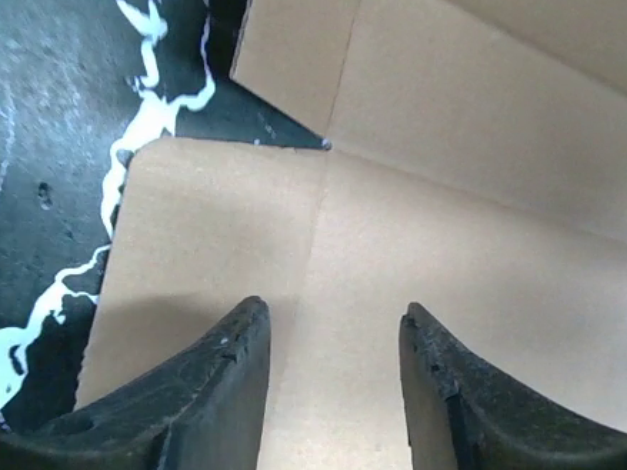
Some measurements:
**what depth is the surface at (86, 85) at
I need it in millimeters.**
Approximately 158 millimeters.

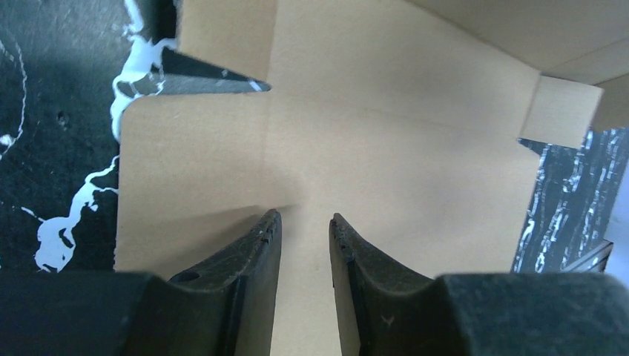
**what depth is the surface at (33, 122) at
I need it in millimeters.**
Approximately 101 millimeters.

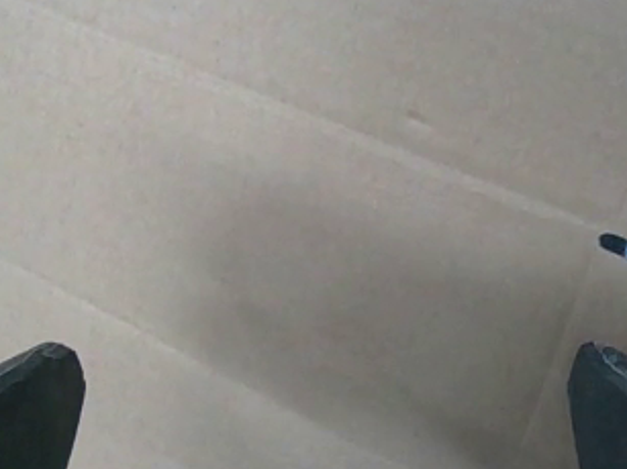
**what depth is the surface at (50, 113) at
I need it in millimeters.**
Approximately 198 millimeters.

